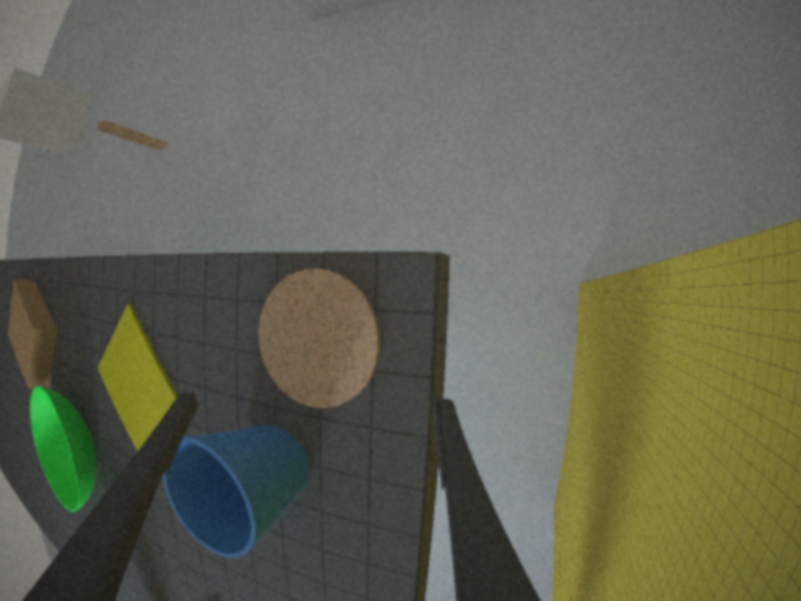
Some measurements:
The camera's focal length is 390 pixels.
Question: What forward distance along the approach axis separates the fingertips from the tile at x=135, y=378, in inches?
Answer: 6

Question: How far should you strafe to line up with the cup at x=218, y=499, in inches? Use signs: + is right.
Answer: -4

Question: how much further does the gripper need to advance to be level with the coaster at x=319, y=338
Report lengths in inches.
Answer: 4

